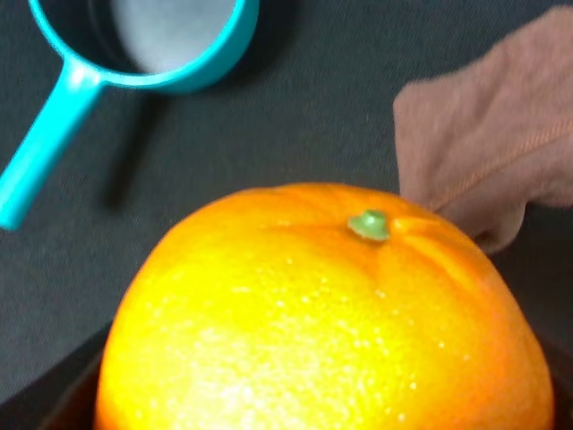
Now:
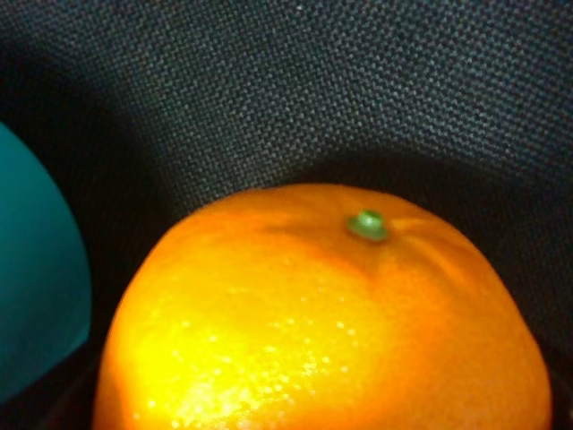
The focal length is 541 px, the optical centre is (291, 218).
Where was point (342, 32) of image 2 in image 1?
out of view
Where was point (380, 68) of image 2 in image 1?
out of view
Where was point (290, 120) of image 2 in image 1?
out of view
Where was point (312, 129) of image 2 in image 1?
out of view
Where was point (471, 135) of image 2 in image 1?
out of view
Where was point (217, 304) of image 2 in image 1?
moved
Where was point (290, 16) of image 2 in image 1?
out of view
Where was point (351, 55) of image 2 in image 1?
out of view
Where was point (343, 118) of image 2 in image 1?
out of view
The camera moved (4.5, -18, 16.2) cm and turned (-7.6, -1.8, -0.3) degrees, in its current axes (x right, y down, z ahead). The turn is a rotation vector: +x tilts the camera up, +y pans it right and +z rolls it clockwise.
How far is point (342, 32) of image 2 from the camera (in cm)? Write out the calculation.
Match in image 1: out of view, so can't triangulate
Depth ≈ 11.8 cm
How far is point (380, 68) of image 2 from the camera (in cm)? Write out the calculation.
Match in image 1: out of view, so can't triangulate
Depth ≈ 11.9 cm
